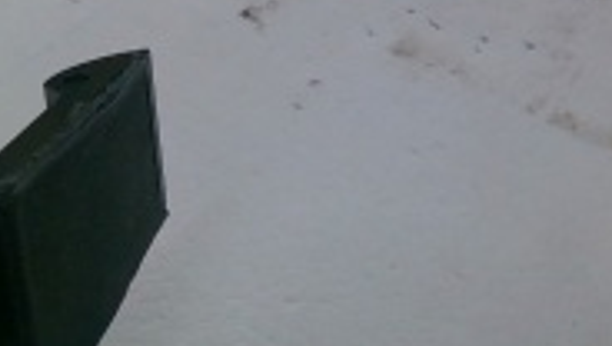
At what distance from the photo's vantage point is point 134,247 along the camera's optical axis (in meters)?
0.098

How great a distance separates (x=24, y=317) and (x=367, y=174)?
12.0 cm

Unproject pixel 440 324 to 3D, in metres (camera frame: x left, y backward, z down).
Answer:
(-0.029, -0.158, 0.032)

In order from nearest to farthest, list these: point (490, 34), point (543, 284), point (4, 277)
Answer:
point (4, 277)
point (543, 284)
point (490, 34)

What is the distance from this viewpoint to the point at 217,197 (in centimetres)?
18.2

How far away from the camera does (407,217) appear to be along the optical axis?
176mm

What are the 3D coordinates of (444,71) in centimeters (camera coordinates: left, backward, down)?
(-4.1, -20.8, -3.0)

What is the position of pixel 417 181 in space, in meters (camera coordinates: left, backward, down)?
(-0.029, -0.183, 0.002)

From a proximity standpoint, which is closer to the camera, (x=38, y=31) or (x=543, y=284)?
(x=543, y=284)

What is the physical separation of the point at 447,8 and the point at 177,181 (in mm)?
103

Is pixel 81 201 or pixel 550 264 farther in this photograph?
pixel 550 264

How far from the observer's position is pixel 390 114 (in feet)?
0.648

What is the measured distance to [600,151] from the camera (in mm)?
187

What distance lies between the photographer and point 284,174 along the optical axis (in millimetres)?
186

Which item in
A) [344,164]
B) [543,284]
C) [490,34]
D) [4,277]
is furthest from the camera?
[490,34]

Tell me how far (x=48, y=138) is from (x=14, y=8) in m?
0.172

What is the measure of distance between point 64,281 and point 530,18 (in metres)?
0.183

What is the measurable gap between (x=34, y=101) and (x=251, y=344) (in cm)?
9.6

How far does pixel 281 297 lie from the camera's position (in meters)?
0.164

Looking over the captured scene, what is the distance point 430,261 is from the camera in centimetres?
16.8

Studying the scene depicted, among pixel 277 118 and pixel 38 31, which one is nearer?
pixel 277 118

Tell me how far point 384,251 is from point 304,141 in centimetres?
3.9

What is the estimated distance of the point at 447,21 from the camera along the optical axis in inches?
8.76
